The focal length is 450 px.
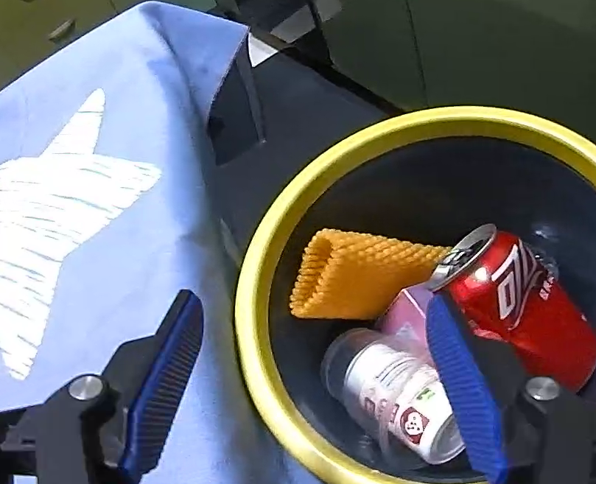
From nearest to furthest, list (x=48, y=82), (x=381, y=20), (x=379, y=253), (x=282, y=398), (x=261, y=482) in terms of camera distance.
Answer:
1. (x=261, y=482)
2. (x=282, y=398)
3. (x=379, y=253)
4. (x=48, y=82)
5. (x=381, y=20)

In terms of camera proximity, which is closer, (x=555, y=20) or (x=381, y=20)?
(x=555, y=20)

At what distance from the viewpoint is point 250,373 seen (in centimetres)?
21.8

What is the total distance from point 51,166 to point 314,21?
106.4cm

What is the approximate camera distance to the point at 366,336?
28.5 cm

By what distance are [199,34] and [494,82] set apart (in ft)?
1.818

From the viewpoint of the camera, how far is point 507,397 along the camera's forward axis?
0.249 feet

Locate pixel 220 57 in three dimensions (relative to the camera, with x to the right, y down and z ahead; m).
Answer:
(-0.082, -0.190, 0.441)

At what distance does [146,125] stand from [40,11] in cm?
165.8

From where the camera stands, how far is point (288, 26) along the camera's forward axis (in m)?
1.363

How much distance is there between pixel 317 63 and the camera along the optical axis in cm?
145.0

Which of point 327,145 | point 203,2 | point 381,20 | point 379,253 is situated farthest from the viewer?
point 203,2

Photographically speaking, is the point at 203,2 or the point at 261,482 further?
the point at 203,2

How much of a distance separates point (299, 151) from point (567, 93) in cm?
79.0

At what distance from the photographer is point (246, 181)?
4.123 feet

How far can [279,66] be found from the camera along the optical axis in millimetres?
1520

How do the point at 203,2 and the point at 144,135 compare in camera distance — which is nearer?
the point at 144,135

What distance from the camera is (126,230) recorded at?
243 mm

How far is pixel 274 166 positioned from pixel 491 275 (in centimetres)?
107.5

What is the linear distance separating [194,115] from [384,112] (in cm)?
100.8

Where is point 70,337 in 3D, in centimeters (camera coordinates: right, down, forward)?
(-12.0, 5.3, 21.5)

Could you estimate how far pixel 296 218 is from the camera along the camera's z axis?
276 mm

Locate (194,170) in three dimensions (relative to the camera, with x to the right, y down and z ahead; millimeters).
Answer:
(-63, -42, 268)
